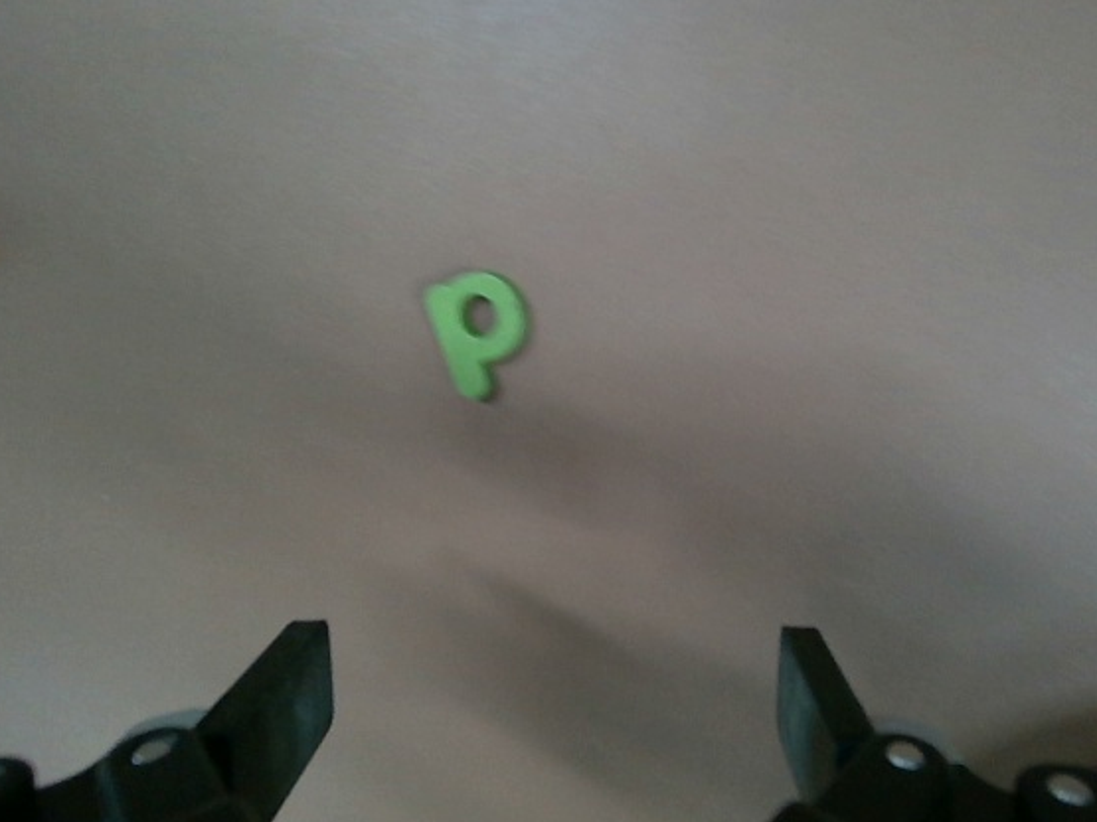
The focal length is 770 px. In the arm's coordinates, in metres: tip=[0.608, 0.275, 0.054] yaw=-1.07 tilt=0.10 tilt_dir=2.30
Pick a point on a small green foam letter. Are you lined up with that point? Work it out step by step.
Small green foam letter: pixel (469, 348)
Where the gripper would land: (592, 543)
Offset right in the picture: about -0.032 m
Offset up in the picture: about 0.058 m
Picture right, in the arm's axes = (cos(yaw), sin(yaw)) = (cos(-1.07), sin(-1.07)) = (0.480, -0.877)
Picture up, in the arm's axes = (-sin(yaw), cos(yaw)) = (0.877, 0.480)
Move = offset right * picture right + offset up * picture up = -0.032 * (0.480, -0.877) + 0.058 * (0.877, 0.480) = (0.036, 0.056) m
Target = tip + move = (0.608, 0.275) + (0.036, 0.056) = (0.644, 0.331) m
Distance to move = sqrt(0.036^2 + 0.056^2) = 0.067 m
Lined up (within 0.02 m)? 0.067 >= 0.02, so no
